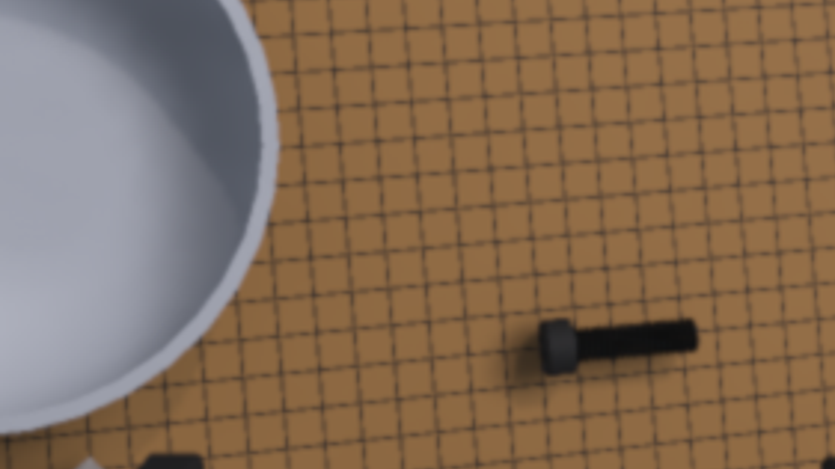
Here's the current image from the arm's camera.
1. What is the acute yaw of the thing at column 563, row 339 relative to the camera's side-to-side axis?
about 4°
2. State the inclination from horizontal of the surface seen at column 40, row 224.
about 0°
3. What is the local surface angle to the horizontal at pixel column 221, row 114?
about 42°
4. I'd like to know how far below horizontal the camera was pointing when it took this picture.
about 87°
